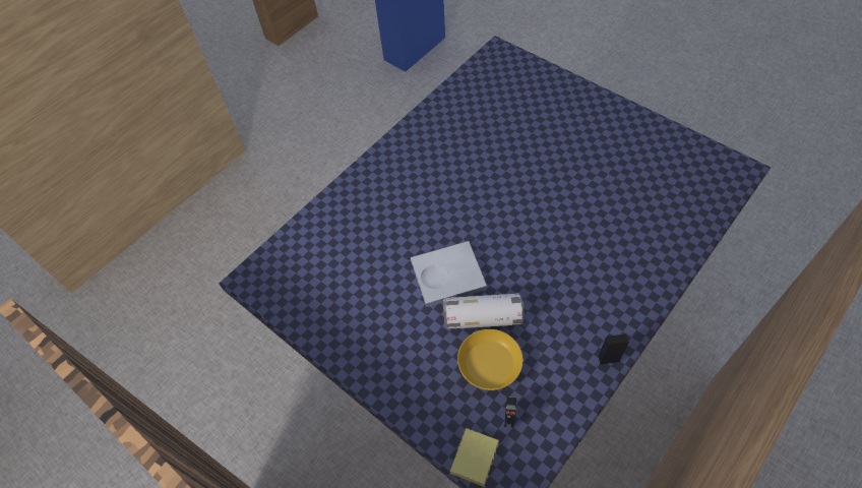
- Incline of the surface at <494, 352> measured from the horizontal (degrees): 0°
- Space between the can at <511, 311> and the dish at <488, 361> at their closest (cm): 0.7 cm
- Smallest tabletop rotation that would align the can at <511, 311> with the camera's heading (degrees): 87°
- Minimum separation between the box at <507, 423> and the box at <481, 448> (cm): 2.7 cm
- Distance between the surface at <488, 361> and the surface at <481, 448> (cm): 14.7 cm
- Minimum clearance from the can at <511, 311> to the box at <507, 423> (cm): 13.4 cm
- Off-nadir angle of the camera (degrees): 33°
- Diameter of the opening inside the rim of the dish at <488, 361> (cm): 10.3 cm
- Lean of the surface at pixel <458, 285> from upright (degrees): 90°
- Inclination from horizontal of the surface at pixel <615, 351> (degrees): 90°
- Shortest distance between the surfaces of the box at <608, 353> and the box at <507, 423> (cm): 16.2 cm
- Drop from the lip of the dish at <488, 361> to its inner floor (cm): 2.0 cm
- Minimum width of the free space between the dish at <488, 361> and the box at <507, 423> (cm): 2.4 cm
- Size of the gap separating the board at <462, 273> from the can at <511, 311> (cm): 1.3 cm
